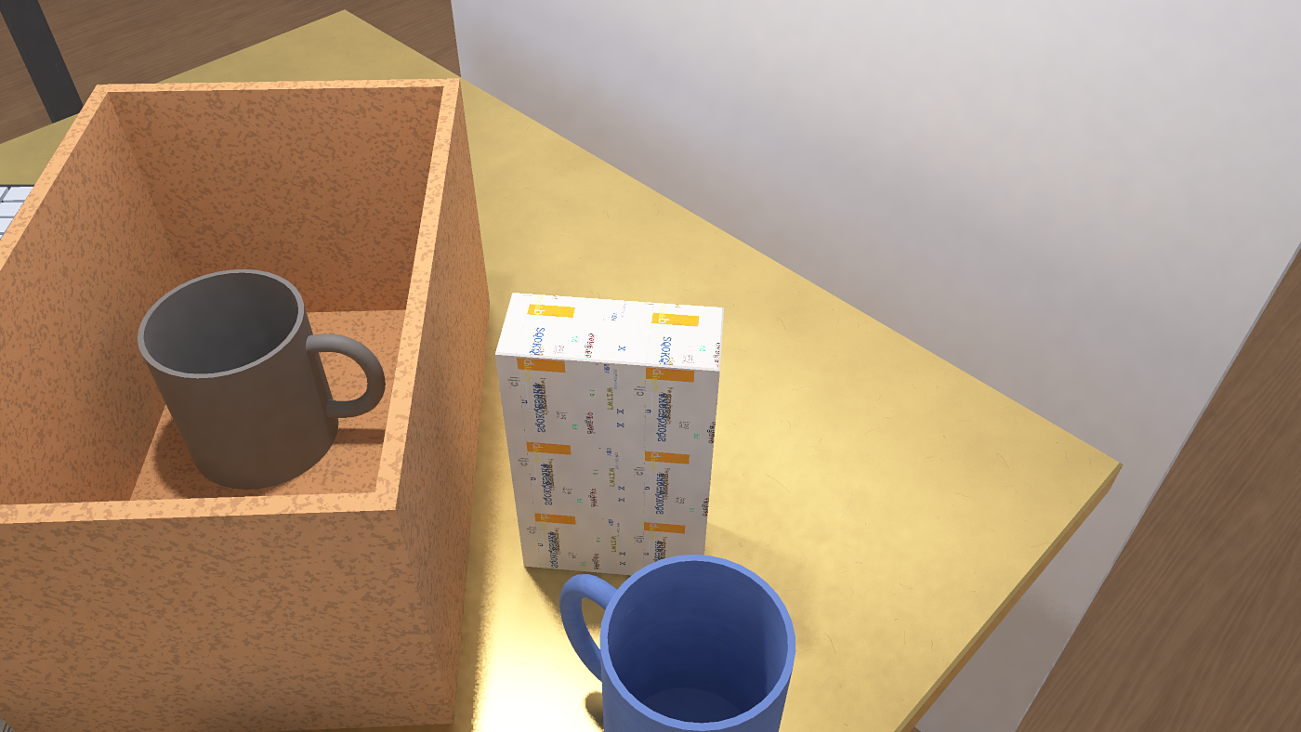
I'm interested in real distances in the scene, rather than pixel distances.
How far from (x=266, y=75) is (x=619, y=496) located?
1.997 feet

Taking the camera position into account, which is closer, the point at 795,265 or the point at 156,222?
the point at 156,222

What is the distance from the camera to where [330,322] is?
0.682 m

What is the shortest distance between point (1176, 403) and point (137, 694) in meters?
0.659

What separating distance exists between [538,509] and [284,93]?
0.897 ft

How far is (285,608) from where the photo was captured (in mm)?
414

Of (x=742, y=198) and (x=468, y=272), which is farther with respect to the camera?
(x=742, y=198)

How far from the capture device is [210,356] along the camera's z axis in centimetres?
60.6

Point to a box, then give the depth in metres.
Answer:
(609, 428), 0.467 metres

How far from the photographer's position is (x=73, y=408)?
0.521 m

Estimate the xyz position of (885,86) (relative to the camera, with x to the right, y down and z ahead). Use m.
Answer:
(0.172, -0.204, 0.754)

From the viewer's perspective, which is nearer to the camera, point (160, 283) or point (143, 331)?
point (143, 331)

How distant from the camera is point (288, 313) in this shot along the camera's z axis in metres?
0.591

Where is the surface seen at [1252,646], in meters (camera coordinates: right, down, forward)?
(0.741, 0.345, 1.269)

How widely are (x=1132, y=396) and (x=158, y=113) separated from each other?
663mm

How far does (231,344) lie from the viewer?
610 mm

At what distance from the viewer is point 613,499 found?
1.654 feet

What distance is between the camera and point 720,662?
18.80 inches
